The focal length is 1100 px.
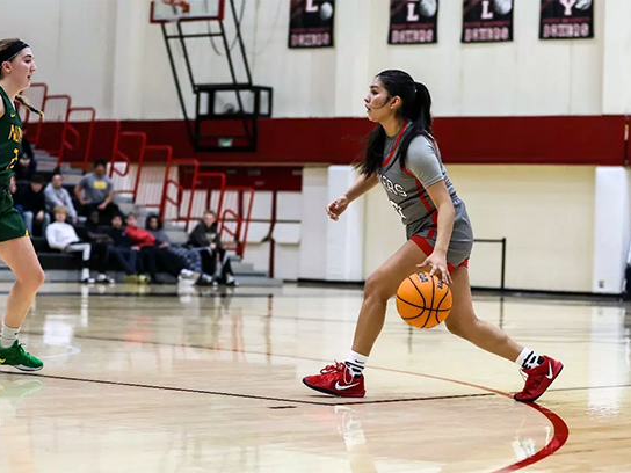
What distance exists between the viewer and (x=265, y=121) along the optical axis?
23723 mm

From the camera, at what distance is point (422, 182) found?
5.26 metres

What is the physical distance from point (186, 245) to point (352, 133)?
4.38m

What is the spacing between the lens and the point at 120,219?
19834mm

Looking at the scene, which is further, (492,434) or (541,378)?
(541,378)

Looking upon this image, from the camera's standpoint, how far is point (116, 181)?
24.3 m

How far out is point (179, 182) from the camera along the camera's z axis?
24916 mm

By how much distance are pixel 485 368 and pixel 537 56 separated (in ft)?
51.6

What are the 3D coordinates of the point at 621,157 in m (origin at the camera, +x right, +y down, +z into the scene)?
(5.80, -1.51, 20.74)

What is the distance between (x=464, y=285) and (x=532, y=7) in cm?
1745

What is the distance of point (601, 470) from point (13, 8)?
24.8 meters

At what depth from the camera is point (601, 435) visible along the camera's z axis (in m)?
4.49

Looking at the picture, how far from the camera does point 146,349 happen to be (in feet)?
24.9

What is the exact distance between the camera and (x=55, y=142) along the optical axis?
2526 cm

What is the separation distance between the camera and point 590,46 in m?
21.4

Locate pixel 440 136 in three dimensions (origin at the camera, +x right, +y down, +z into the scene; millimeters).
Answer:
(2542, -2046, 22411)

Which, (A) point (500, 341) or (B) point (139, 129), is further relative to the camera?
(B) point (139, 129)

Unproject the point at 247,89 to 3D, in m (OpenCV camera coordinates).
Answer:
(-1.44, -3.11, 23.44)

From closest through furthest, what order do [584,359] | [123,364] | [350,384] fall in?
[350,384] < [123,364] < [584,359]

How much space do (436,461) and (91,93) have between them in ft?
74.5

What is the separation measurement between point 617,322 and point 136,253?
9694 mm

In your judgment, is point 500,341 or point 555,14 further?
point 555,14

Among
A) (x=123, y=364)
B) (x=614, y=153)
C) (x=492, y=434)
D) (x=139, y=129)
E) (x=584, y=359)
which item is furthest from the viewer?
(x=139, y=129)
